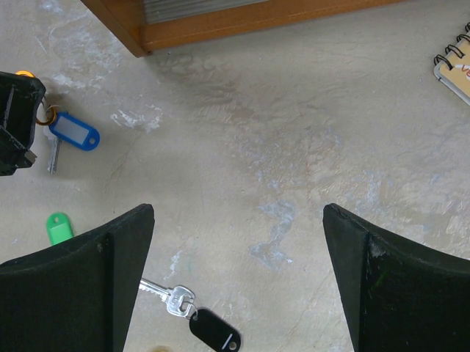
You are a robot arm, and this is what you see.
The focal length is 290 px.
Query: Quick one: lateral offset from the jaws to the black-tagged key at pixel (208,326) (centimeters)?
Result: 2.6 cm to the left
Query: What forward distance along the gripper's axis separates the fingertips from the green-tagged key at pixel (57,224) (centimeters)?
Result: ~5.0 cm
